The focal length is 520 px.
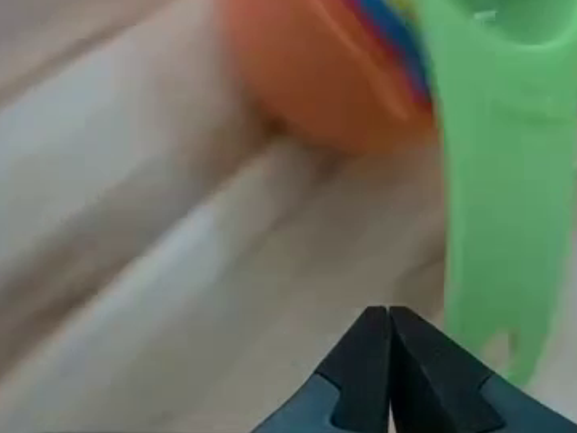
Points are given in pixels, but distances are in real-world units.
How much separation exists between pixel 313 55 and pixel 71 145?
5.8 centimetres

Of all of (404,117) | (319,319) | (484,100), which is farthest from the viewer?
(319,319)

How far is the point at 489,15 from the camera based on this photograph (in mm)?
122

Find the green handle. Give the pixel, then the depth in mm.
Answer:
(515, 204), 101 mm

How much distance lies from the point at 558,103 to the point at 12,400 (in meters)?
0.13

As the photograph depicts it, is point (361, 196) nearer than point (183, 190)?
No

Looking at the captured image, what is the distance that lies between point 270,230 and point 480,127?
65 millimetres

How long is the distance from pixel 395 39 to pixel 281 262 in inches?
2.51

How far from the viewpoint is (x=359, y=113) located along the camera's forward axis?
0.12 metres

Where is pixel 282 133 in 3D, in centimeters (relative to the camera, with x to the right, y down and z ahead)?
(-0.1, -2.3, 14.7)

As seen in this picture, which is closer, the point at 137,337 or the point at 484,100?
the point at 484,100

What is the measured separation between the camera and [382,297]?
152 millimetres

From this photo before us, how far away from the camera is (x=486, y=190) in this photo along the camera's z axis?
0.318 ft

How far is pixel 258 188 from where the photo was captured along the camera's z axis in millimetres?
141

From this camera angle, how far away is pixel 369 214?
155 mm

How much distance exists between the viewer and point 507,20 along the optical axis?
118 mm

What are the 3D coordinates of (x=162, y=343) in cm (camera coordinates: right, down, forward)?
(-2.9, 3.0, 12.4)

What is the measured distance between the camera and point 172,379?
0.407 ft
